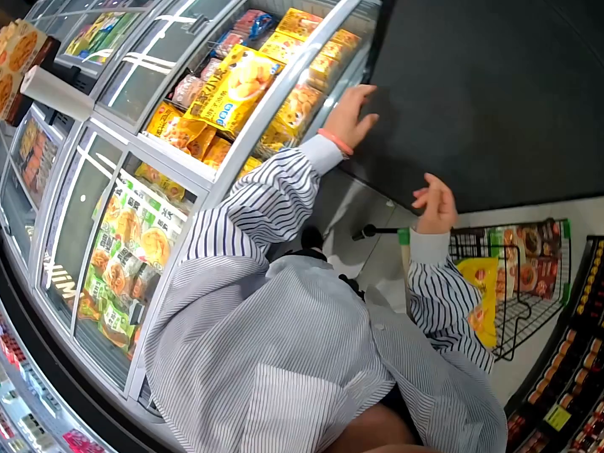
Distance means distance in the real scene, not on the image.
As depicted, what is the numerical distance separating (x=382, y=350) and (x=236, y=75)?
3.130 feet

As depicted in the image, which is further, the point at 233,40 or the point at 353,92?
the point at 233,40

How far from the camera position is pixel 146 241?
0.763 metres

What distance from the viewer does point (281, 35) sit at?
86.0 centimetres

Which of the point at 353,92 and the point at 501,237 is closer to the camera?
the point at 353,92

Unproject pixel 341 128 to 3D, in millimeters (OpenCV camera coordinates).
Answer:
(62, -155, 389)

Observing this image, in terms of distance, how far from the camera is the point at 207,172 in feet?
1.903

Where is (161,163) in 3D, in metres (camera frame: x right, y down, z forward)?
(-0.360, -0.158, 0.584)

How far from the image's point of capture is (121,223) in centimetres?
77.8

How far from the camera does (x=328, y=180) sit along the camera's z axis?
1432 millimetres

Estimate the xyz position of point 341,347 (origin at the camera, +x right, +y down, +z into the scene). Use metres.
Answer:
(0.036, 0.112, 0.220)

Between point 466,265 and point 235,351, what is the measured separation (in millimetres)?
672

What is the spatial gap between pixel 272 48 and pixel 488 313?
119.9cm

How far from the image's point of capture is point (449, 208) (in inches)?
13.66

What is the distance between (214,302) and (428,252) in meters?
0.305

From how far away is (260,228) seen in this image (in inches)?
16.25

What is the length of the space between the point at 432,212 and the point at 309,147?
21.5 cm

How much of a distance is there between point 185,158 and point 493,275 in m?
0.878

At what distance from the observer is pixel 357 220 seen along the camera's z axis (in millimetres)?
1391

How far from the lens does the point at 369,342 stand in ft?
0.800
